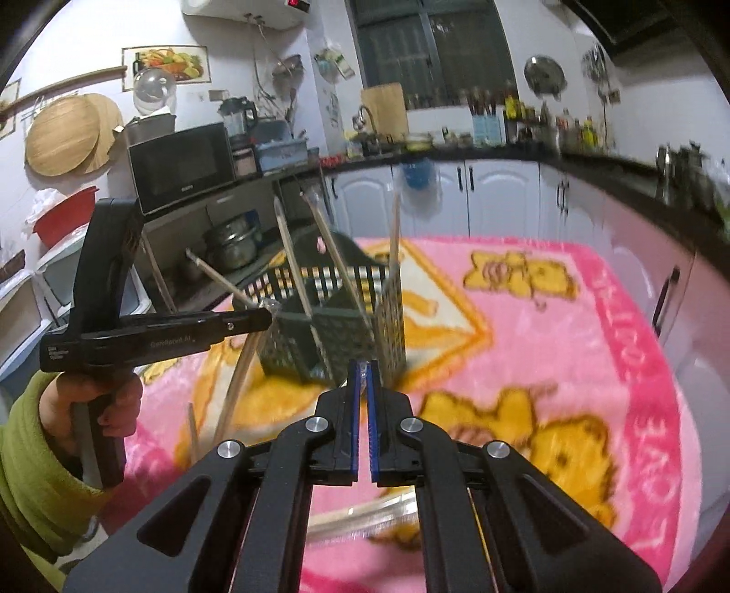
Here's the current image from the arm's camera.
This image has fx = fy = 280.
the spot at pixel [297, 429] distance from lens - 7.6 cm
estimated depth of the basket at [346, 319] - 24.0 cm
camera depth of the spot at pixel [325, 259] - 30.5 cm
